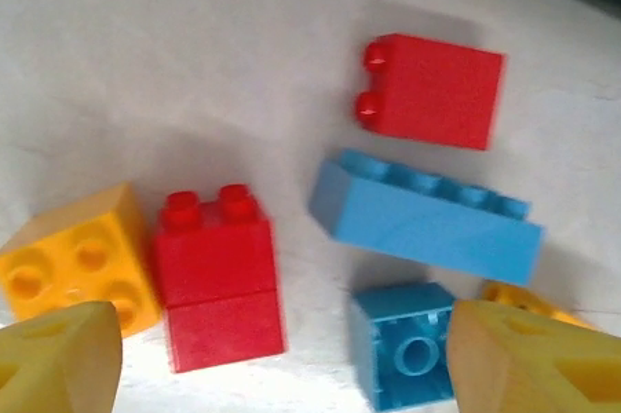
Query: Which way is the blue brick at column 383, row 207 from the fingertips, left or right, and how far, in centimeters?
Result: Close to 2.9 centimeters right.
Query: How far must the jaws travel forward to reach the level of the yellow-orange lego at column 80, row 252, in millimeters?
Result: Still 36 millimeters.
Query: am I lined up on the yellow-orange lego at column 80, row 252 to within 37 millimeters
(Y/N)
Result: N
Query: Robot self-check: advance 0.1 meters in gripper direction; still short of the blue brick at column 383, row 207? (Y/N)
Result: N
